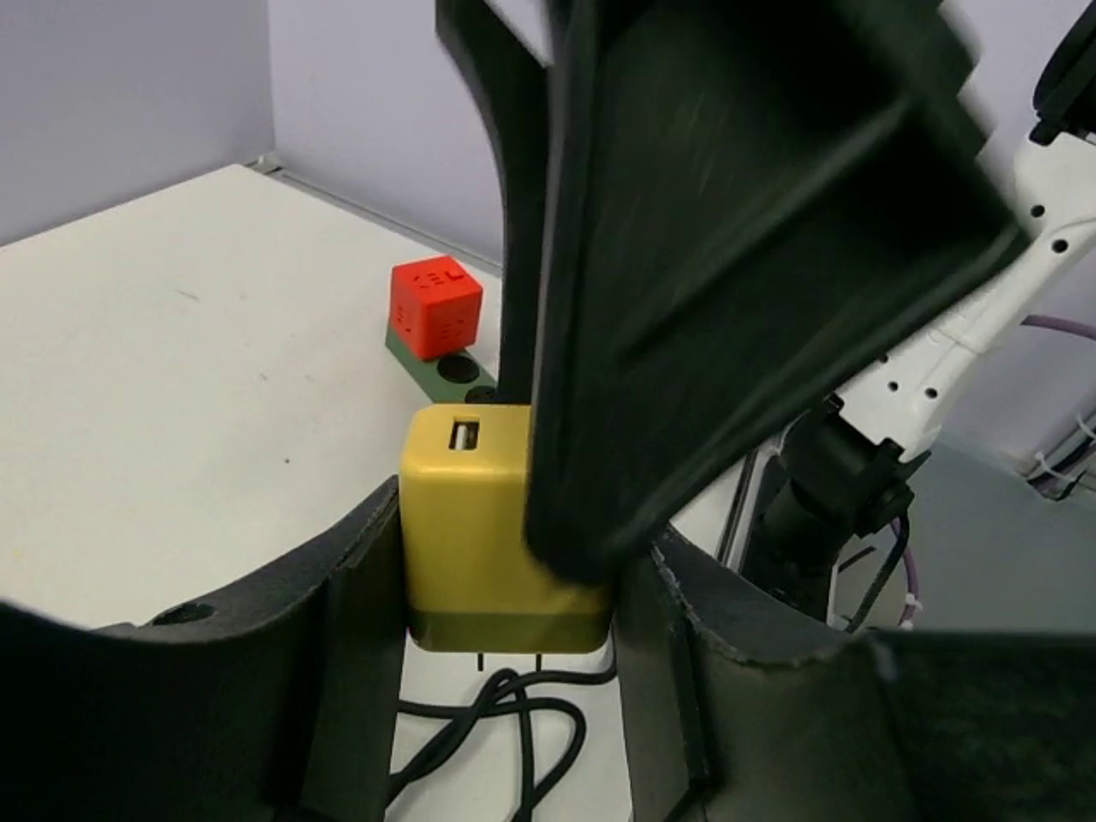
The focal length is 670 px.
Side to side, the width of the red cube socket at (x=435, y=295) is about three inches.
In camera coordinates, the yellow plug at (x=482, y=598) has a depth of five inches.
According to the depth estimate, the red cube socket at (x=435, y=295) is twenty-one inches from the camera.
